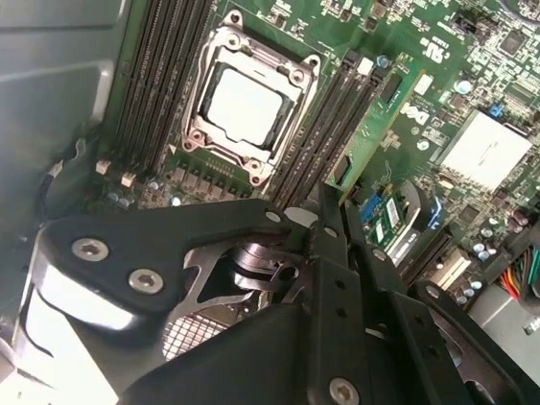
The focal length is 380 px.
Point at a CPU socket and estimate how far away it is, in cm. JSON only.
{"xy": [252, 95], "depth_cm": 25.3}
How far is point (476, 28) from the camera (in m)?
0.224
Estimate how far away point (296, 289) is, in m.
0.108
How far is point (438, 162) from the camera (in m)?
0.270
